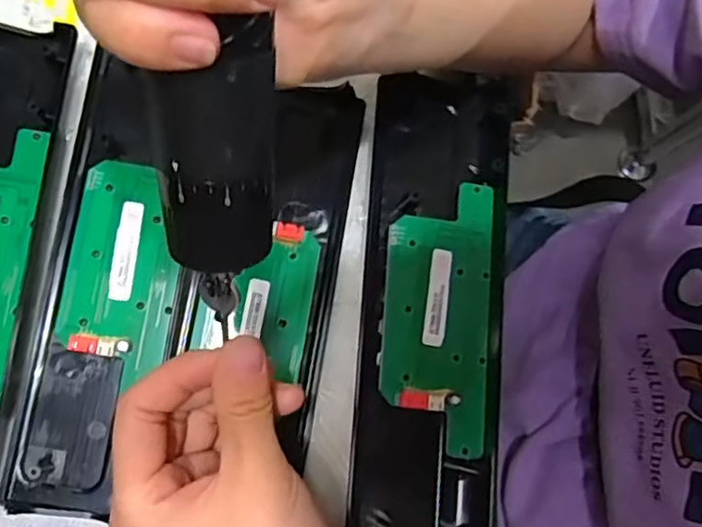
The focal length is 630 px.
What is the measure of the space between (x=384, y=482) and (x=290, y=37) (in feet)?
0.69

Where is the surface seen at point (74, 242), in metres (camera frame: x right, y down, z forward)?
(-0.137, -0.010, 0.304)

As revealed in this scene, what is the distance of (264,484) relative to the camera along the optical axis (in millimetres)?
213

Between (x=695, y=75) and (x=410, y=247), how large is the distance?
0.15m

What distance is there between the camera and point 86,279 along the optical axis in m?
0.30

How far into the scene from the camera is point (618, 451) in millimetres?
313

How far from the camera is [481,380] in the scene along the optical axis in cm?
31.5

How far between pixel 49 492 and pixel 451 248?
0.23m

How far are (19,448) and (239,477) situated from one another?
14.0 cm

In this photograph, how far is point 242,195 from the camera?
177 mm

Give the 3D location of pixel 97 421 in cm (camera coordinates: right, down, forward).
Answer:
(-12.4, 7.7, 29.4)

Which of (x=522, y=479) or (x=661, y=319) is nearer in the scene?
(x=661, y=319)

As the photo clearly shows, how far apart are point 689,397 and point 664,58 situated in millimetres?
157

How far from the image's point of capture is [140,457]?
21.2 cm

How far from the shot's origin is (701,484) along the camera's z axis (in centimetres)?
27.0

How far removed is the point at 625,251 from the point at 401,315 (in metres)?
0.12

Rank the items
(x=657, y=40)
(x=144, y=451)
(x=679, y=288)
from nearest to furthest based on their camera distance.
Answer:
(x=144, y=451), (x=679, y=288), (x=657, y=40)

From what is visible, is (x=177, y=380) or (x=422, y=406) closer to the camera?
(x=177, y=380)

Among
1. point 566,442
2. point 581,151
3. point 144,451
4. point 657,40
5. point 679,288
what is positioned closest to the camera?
point 144,451

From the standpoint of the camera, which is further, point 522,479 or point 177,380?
point 522,479

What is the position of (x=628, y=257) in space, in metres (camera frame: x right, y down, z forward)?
(0.136, -0.002, 0.325)

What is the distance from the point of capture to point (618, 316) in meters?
0.32

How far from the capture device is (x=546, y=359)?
1.393 feet
